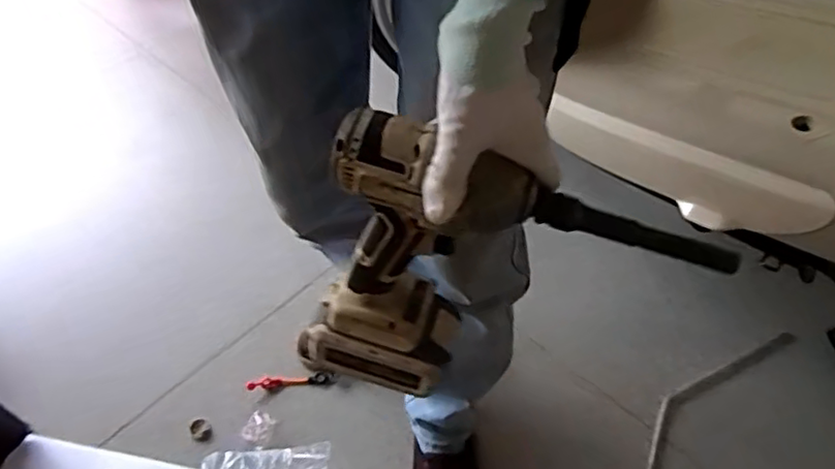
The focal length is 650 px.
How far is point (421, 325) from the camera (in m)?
0.421
